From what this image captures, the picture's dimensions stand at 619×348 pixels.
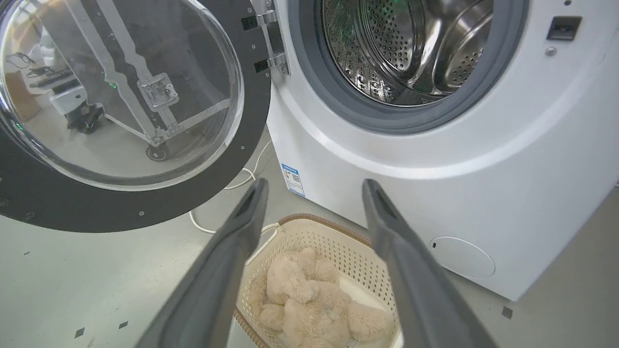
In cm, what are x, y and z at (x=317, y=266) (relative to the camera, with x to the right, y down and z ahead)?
(1.9, 19.8, 49.5)

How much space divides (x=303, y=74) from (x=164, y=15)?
0.242 metres

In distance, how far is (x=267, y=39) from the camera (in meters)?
0.447

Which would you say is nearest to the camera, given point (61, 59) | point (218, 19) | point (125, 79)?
point (61, 59)

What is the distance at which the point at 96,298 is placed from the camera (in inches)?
24.48

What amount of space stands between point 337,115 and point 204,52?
0.848 feet

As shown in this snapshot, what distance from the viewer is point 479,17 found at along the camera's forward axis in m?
0.515

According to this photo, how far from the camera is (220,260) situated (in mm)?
72

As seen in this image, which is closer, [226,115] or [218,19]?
[218,19]

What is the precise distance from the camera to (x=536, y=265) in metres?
0.350

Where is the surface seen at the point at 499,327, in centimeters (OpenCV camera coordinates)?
(35.5, 29.3, 42.3)

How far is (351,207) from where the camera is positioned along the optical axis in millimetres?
592

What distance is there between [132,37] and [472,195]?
1.775 feet

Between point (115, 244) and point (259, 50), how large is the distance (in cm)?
79.8

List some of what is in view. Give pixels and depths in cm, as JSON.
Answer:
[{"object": "door", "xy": [251, 121], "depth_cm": 48.7}, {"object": "wheeled case", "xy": [154, 97], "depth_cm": 37.1}]

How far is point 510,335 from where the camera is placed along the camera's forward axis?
1.347 ft

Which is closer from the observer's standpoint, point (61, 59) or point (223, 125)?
point (61, 59)

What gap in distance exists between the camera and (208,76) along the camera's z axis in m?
0.408
